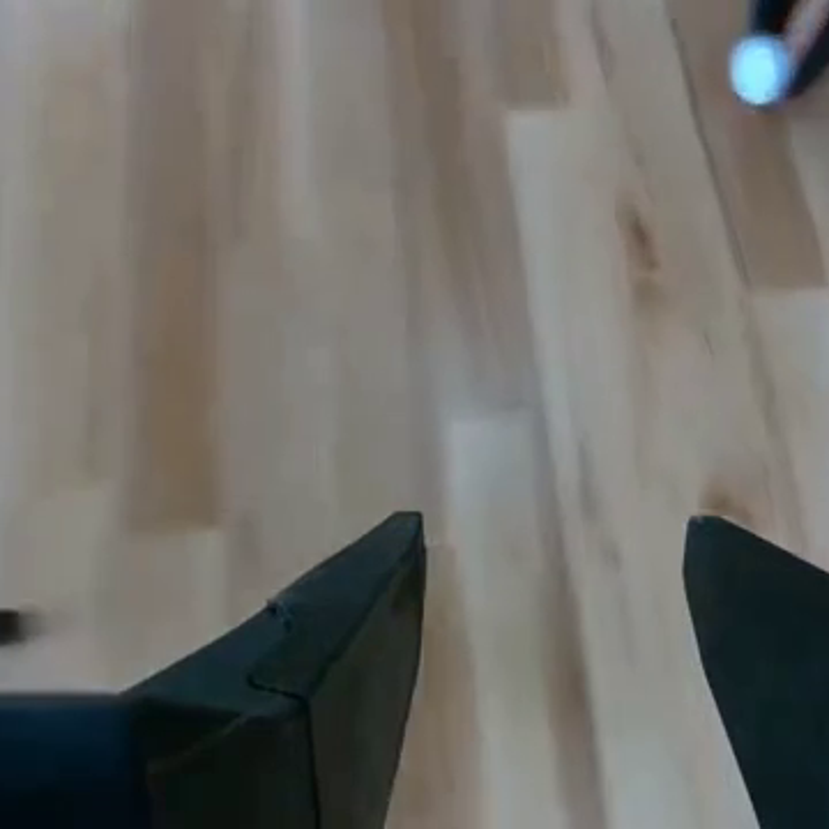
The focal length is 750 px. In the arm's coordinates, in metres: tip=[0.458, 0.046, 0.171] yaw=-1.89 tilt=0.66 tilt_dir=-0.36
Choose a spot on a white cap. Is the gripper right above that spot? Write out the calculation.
White cap: at (761, 67)
Spot straight below the gripper: (517, 615)
Gap right in the image: about 0.104 m
Gap up in the image: about 0.225 m
Image right, in the arm's axes = (cos(yaw), sin(yaw)) = (cos(-1.89), sin(-1.89)) = (-0.314, -0.949)
Image up, in the arm's axes = (-sin(yaw), cos(yaw)) = (0.949, -0.314)
Move = gap right * image right + gap up * image up = 0.104 * (-0.314, -0.949) + 0.225 * (0.949, -0.314) = (0.181, -0.169) m
Goal = tip + move = (0.458, 0.046) + (0.181, -0.169) = (0.639, -0.123) m
Length of the move = sqrt(0.181^2 + (-0.169)^2) = 0.248 m
Lined up (within 0.02 m)? 0.248 >= 0.02, so no
